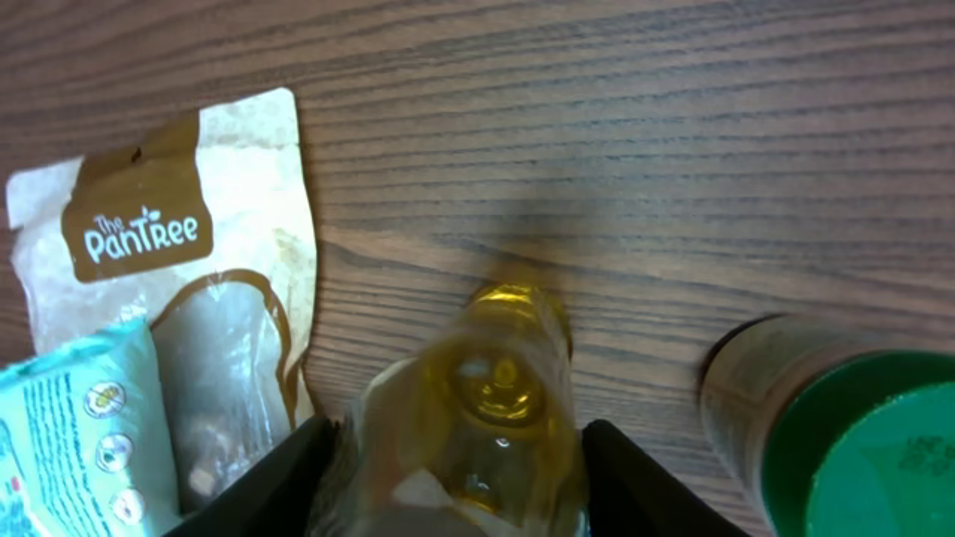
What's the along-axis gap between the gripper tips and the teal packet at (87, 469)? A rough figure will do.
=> 5 centimeters.
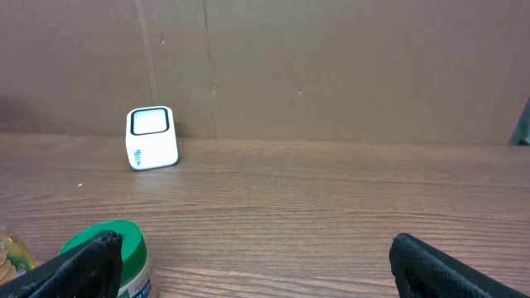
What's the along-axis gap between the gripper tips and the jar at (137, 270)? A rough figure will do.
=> 9 centimeters.
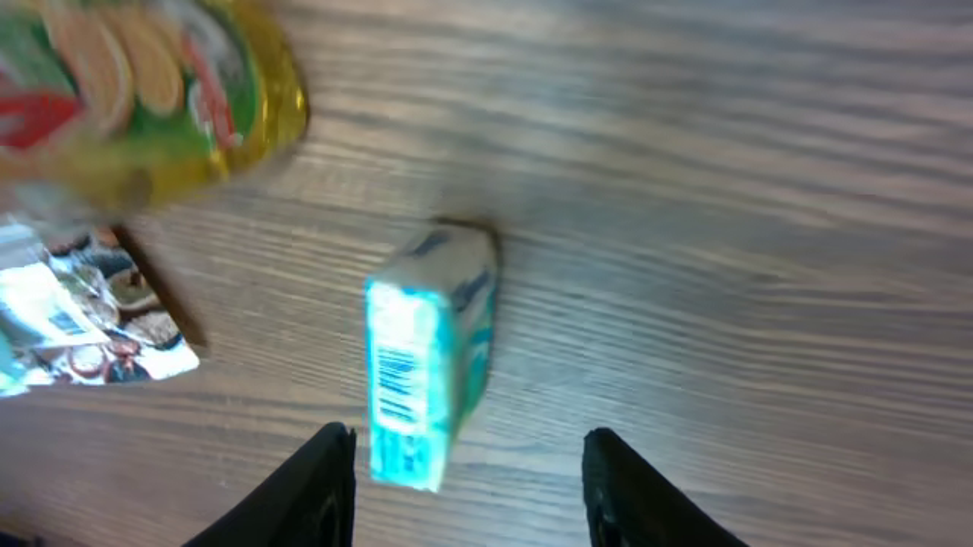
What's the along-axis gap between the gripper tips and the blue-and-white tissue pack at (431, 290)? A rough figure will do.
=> 4 centimeters.
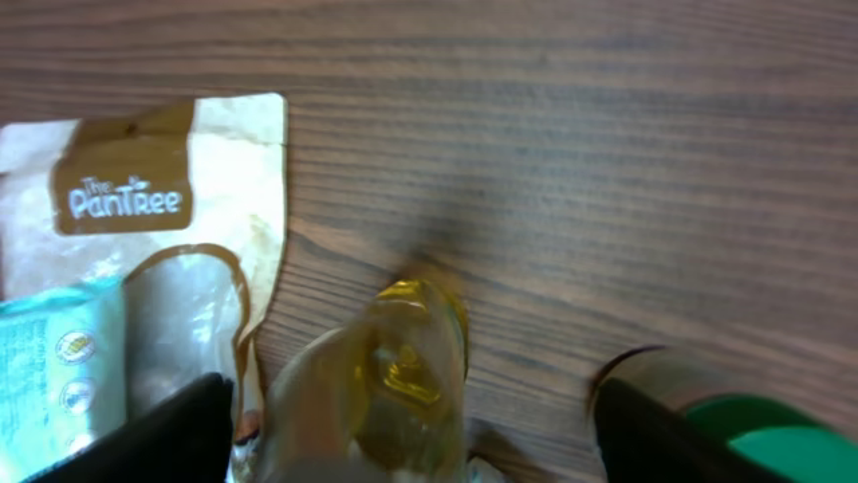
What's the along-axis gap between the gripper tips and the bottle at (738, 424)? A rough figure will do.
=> 2 centimeters.
